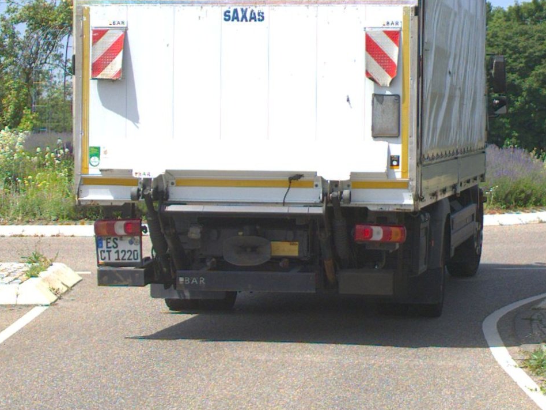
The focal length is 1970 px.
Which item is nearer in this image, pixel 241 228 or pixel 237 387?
pixel 237 387

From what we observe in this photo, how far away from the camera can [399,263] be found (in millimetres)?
14352

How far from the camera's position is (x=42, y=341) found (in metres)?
14.7

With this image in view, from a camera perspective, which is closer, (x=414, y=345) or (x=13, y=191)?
(x=414, y=345)

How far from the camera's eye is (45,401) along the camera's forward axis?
11.5 m

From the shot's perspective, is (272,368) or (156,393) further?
(272,368)

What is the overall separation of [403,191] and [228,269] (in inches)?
57.7

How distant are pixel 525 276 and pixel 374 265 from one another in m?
7.61

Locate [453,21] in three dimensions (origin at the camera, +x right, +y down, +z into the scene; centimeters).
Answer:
(139, -140, 1512)

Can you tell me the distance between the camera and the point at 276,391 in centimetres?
1181

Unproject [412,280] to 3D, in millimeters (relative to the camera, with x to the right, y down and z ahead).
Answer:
(1137, 612, 16152)

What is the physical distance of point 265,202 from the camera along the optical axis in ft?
46.2

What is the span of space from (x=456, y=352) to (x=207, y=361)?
191 centimetres

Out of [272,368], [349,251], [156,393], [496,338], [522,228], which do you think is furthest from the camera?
[522,228]

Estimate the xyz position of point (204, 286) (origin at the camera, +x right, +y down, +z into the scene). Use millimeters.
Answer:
(-497, 584, 14335)

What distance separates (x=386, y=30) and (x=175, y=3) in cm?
152

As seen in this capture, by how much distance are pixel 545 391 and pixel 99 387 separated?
2.72m

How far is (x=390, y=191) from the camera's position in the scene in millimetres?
13907

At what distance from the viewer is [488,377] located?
1268 centimetres

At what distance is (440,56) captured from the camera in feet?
45.4

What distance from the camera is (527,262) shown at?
929 inches

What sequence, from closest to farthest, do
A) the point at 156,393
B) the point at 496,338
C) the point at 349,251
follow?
1. the point at 156,393
2. the point at 349,251
3. the point at 496,338

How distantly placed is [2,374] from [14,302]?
16.4 feet
